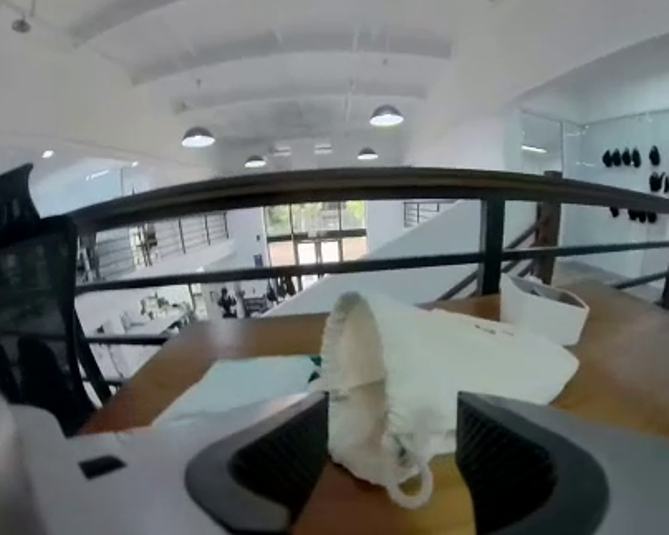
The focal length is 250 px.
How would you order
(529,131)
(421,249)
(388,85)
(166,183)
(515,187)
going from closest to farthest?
(515,187), (421,249), (529,131), (388,85), (166,183)

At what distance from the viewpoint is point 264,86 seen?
4335 millimetres

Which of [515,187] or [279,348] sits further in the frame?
[515,187]

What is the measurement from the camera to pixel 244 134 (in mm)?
6180

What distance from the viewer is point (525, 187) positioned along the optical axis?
53.8 cm

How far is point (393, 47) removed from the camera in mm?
3207

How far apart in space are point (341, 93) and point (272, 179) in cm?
534.6

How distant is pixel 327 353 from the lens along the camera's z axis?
0.727ft

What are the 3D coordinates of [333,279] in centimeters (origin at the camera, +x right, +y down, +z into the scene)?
(-1.0, 10.2, 222.6)

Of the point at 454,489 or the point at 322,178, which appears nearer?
the point at 454,489

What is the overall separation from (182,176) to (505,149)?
23.295 feet

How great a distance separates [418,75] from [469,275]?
415.1 cm

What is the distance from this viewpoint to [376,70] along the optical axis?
385.3 centimetres

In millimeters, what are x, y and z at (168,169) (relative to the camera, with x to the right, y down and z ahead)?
(-4059, -2287, 5473)

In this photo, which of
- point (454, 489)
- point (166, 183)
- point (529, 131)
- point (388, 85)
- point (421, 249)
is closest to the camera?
point (454, 489)

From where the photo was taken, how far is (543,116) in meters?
2.648

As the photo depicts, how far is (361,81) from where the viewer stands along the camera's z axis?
4226 millimetres

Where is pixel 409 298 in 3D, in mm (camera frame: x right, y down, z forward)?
(687, 293, 2208)

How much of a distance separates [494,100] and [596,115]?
1.871m

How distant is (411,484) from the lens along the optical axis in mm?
147

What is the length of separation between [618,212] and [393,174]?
422.4cm

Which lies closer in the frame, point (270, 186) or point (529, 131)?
point (270, 186)

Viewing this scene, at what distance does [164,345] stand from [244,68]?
5.065 meters
